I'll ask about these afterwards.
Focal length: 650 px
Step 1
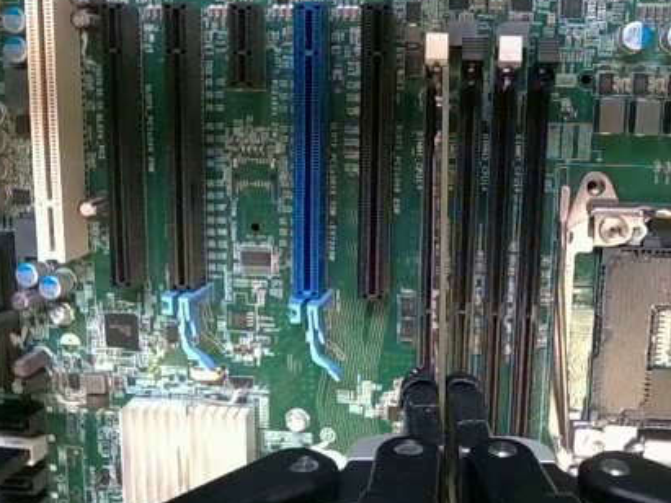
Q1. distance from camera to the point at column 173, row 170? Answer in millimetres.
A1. 209 mm

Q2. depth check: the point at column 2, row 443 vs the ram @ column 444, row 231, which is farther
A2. the point at column 2, row 443

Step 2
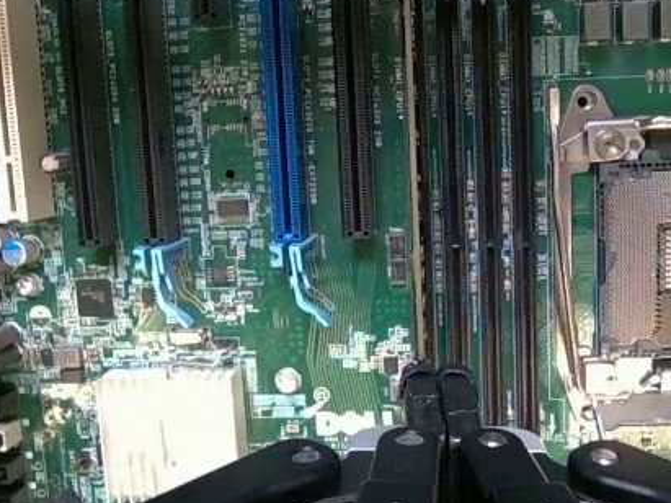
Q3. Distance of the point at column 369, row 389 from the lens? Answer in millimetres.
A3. 204 mm

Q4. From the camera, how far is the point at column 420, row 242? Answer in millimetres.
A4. 191 mm

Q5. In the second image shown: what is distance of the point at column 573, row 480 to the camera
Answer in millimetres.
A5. 102 mm

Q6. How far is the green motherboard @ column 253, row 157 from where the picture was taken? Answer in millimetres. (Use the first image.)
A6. 208 mm

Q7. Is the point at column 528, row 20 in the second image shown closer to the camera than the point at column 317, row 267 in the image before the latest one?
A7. yes

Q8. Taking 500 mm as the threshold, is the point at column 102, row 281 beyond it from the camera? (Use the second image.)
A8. no

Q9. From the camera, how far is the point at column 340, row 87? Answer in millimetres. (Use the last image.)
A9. 183 mm

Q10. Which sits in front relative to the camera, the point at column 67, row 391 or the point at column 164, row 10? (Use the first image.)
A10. the point at column 164, row 10

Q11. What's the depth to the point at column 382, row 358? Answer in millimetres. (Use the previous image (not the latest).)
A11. 214 mm

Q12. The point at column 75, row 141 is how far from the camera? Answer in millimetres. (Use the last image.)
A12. 197 mm

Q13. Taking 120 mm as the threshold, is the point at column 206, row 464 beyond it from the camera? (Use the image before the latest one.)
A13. yes

